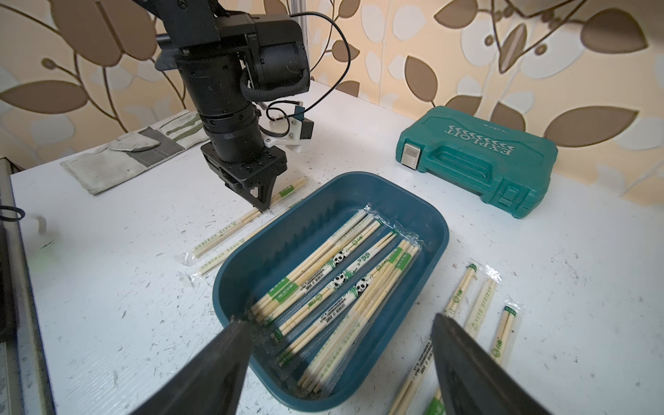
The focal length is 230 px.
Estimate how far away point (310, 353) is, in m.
0.24
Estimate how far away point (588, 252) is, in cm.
33.6
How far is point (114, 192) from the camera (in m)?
0.40
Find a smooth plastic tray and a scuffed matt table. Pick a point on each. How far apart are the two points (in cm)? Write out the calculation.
Smooth plastic tray: at (406, 204), depth ≈ 32.1 cm
Scuffed matt table: at (143, 287), depth ≈ 28.3 cm
Offset across the image ≈ 34.6 cm
Depth offset = 32.1 - 28.3 = 3.8 cm
Straight-line distance = sqrt(offset across the image^2 + depth offset^2) = sqrt(34.6^2 + 3.8^2) = 34.8 cm
